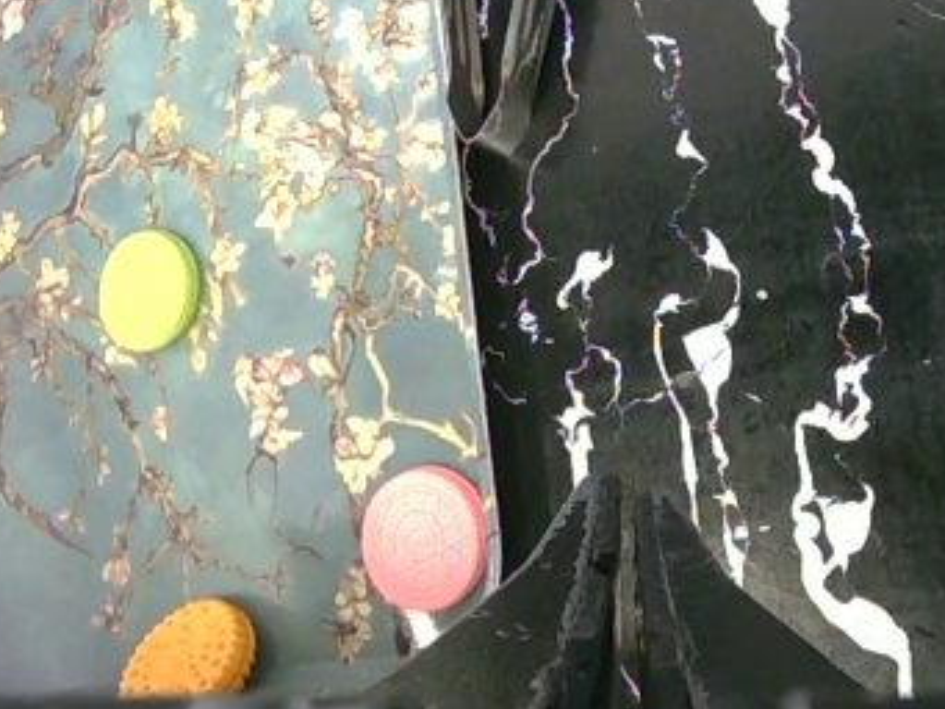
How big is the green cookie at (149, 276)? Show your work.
True span ≈ 4.6 cm
Edges: (149, 228), (149, 353)
Span in pixels = 353 - 228 = 125 px
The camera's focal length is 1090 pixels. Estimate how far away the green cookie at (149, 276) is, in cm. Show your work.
Distance from the camera = focal length × true span / span in pixels = 1090 × 4.6 / 125 = 40.1 cm
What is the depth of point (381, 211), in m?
0.362
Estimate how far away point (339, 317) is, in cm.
36.6
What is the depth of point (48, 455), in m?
0.421
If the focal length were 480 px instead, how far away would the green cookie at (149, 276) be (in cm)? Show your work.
Distance from the camera = focal length × true span / span in pixels = 480 × 4.6 / 125 = 17.7 cm
